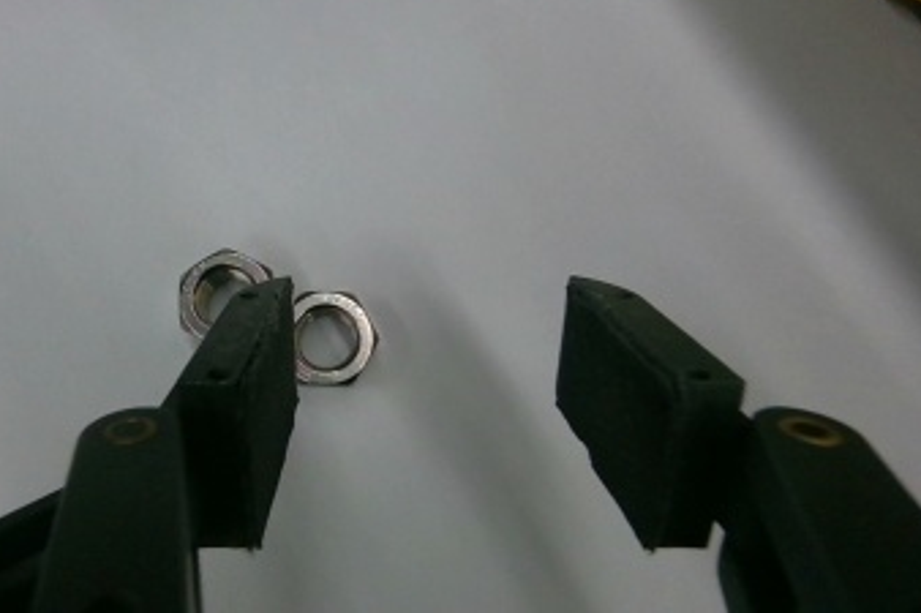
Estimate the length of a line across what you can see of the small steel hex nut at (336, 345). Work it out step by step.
Actual size ≈ 2.1 cm
Edges: (336, 292), (336, 382)
Size in the image = 382 - 292 = 90 px
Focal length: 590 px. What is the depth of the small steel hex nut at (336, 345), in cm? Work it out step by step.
Distance from the camera = focal length × actual size / size in the image = 590 × 2.1 / 90 = 13.8 cm
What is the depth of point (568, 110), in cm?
15.7
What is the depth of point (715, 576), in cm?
13.2
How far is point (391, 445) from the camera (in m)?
0.137
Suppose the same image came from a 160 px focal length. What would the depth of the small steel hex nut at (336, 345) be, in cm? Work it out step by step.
Distance from the camera = focal length × actual size / size in the image = 160 × 2.1 / 90 = 3.7 cm
